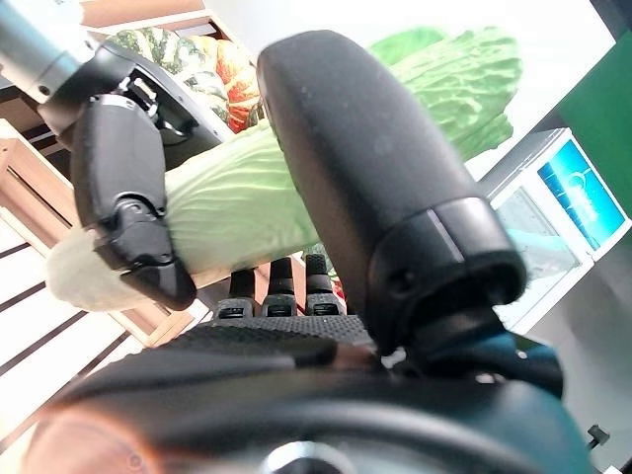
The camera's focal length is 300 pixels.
- Tell me how far into the scene the spot at pixel (545, 258) sits, measured from the camera. [centimeters]
- 121.3 centimeters
- Tell me how far into the scene the spot at pixel (532, 89) sits, measured from the camera. [centimeters]
- 110.1 centimeters
- Tell me how far into the scene the spot at pixel (501, 198) sits, measured from the camera. [centimeters]
- 115.3 centimeters
- Tell me how far into the scene the spot at pixel (109, 27) sits, measured from the camera. [centimeters]
- 53.8 centimeters
- Tell me how far into the scene the spot at pixel (507, 208) sits, measured from the camera. [centimeters]
- 118.3 centimeters
- Tell me how far into the scene the spot at pixel (535, 289) sits, measured from the camera. [centimeters]
- 125.0 centimeters
